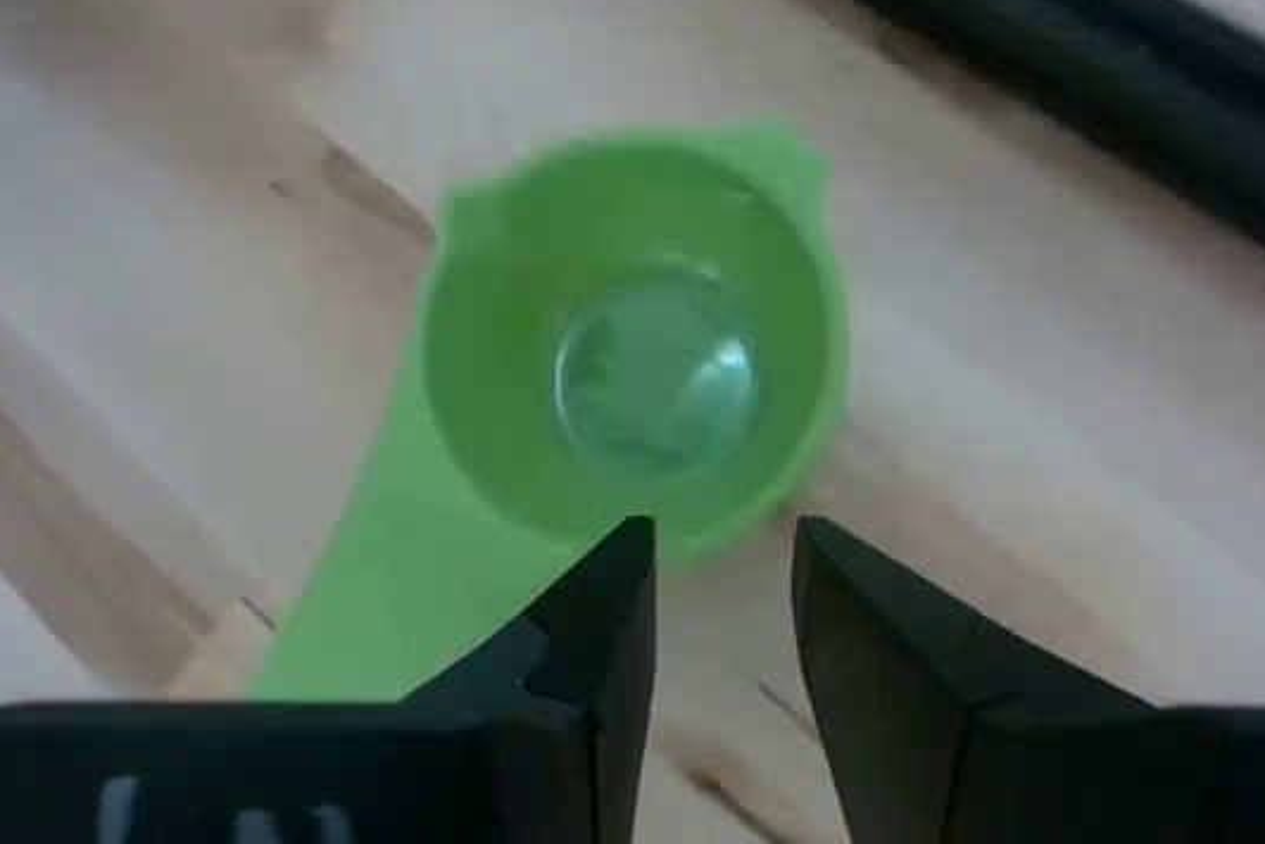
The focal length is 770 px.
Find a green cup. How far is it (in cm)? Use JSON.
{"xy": [621, 379], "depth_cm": 15.7}
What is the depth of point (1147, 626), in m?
0.140
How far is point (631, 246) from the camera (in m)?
0.148
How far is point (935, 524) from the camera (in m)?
0.149
